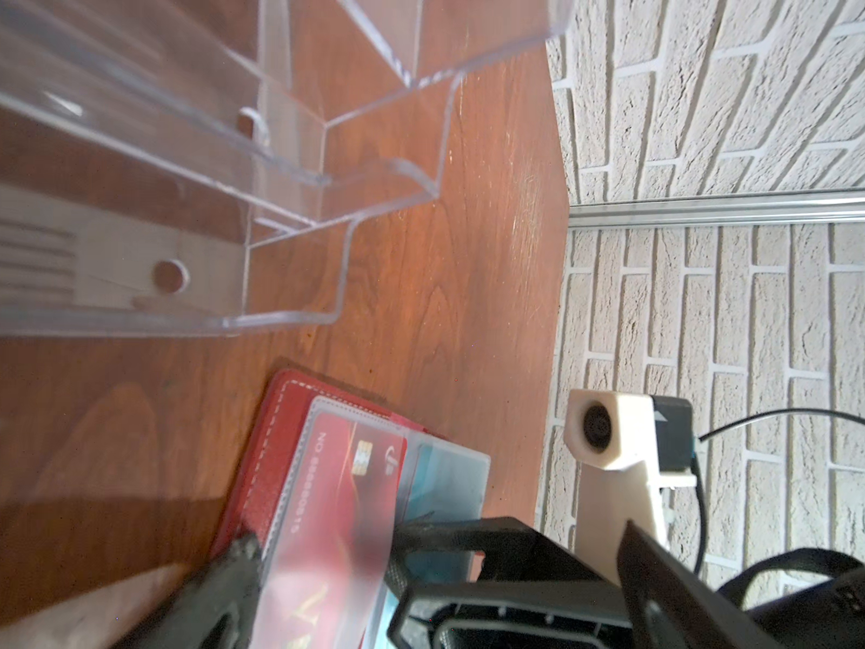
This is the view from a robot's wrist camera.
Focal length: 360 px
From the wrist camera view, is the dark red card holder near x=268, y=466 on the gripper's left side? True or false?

True.

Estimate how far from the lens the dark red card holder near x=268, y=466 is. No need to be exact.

98 mm.

